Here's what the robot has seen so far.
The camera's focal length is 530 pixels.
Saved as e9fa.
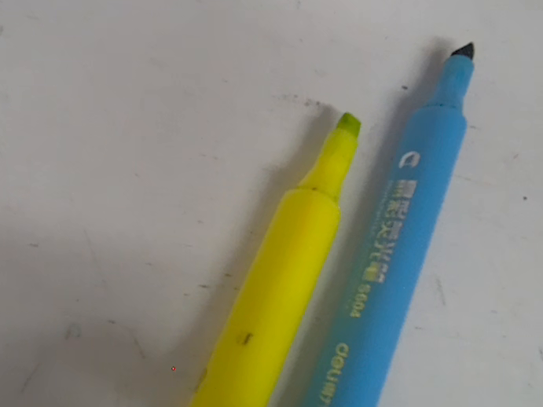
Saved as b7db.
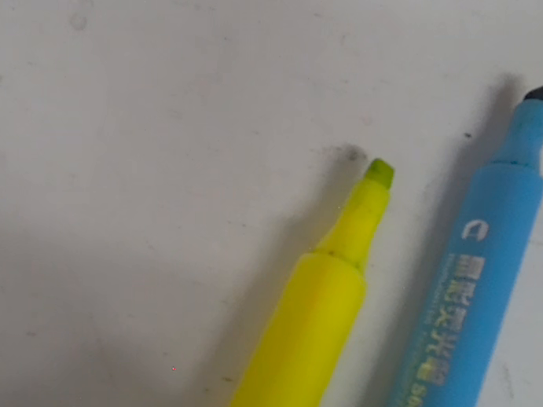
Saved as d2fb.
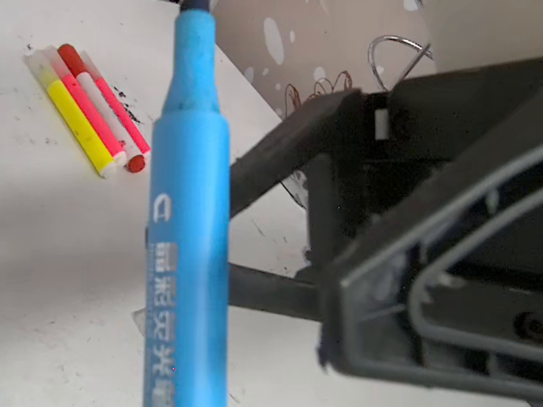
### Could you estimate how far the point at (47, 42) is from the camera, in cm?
49.3

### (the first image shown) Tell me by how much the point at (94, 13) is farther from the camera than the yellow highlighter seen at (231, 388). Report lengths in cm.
2.2

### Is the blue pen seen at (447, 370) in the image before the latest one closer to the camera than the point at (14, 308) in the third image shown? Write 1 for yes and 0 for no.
1

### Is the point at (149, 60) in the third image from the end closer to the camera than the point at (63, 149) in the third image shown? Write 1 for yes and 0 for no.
1

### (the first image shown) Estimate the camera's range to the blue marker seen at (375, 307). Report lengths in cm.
12.6

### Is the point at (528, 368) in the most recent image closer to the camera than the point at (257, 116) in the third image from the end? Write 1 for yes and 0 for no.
1

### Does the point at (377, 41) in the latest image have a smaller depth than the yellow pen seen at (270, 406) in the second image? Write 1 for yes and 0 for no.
0

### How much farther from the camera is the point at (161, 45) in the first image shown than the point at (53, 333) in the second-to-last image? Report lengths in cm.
3.9

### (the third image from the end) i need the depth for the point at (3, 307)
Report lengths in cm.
10.5

